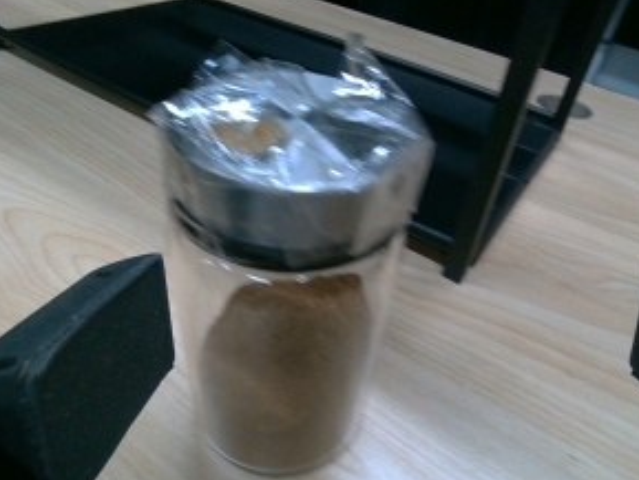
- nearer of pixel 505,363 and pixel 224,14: Pixel 505,363
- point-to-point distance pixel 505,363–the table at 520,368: 4mm
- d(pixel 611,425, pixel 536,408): 17mm
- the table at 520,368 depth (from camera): 114mm
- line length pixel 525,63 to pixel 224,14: 245mm
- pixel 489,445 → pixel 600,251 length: 92mm
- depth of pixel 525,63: 107mm
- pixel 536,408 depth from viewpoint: 106mm
